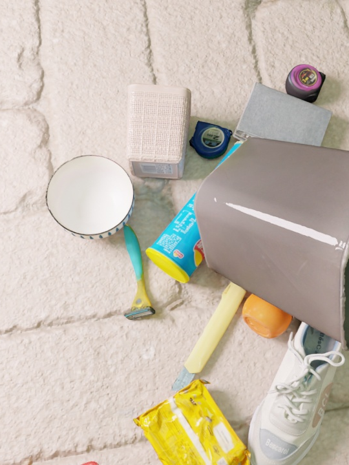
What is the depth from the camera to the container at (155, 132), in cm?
85.6
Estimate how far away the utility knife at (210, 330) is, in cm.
81.2
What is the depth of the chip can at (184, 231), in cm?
83.8
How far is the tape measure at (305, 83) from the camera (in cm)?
93.3
